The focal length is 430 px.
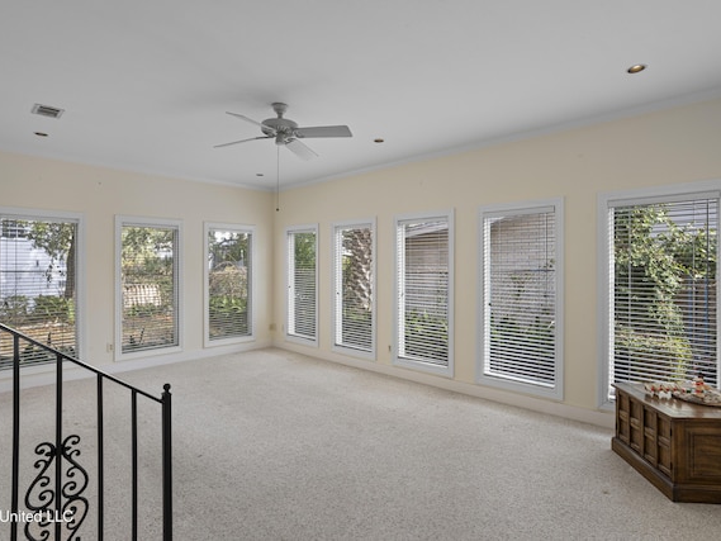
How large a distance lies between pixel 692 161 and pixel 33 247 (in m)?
6.68

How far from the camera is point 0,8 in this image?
7.56 feet

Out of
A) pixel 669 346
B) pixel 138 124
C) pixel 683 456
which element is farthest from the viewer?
pixel 138 124

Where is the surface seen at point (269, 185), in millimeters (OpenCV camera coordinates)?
(-1499, -1400, 7050)

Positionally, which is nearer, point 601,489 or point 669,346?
point 601,489

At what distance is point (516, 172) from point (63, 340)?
18.4ft

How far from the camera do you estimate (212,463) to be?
121 inches

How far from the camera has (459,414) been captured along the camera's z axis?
4.03 meters

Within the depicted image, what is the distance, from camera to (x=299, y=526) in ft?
7.64

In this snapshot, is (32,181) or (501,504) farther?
(32,181)

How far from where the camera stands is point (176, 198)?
6175 millimetres

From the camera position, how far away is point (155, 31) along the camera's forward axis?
8.26 ft

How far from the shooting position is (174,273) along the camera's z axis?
6219 millimetres

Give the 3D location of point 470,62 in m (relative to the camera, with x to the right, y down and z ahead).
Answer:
(0.75, -1.40, 2.87)

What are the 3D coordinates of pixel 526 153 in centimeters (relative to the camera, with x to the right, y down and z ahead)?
(166, -117, 423)

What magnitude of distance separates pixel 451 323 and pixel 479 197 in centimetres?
144

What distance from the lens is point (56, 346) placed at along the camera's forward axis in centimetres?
520

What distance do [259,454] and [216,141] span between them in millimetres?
3212

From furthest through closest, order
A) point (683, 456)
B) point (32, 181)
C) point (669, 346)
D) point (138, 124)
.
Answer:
point (32, 181) → point (138, 124) → point (669, 346) → point (683, 456)

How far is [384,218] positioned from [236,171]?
2.23m

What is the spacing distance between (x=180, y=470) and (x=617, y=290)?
3759mm

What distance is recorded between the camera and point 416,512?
8.04 feet

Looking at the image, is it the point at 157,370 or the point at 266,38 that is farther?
the point at 157,370
